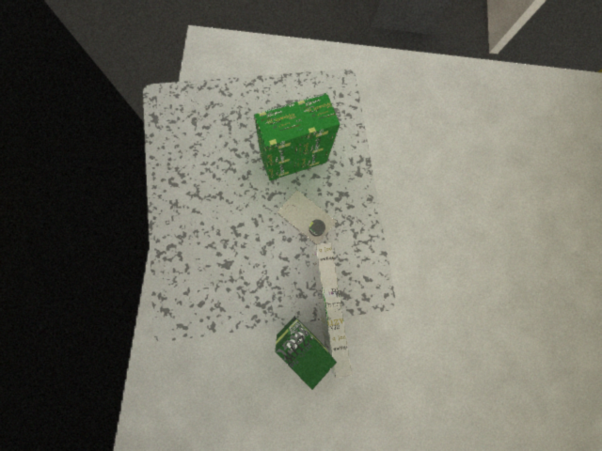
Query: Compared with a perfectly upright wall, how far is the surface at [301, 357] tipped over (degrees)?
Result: 90
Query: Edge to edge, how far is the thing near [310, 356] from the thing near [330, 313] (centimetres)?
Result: 0.5
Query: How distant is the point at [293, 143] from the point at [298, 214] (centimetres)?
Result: 13.3
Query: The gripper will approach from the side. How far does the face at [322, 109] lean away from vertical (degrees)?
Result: 90
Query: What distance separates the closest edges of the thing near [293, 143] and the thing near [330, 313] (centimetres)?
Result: 13.6
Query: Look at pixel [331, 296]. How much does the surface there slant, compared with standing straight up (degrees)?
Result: 90
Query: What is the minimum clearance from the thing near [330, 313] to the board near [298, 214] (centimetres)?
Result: 0.6
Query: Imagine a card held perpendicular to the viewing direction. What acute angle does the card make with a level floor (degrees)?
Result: 12
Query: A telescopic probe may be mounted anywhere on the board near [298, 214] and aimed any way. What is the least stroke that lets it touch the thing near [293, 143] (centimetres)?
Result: 3.2
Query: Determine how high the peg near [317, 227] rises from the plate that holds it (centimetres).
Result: 1.4
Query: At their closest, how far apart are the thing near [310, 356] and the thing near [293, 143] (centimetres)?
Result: 22.7
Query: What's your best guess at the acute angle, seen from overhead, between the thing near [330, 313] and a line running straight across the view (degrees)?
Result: 82
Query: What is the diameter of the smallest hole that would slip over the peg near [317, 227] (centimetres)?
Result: 2.6
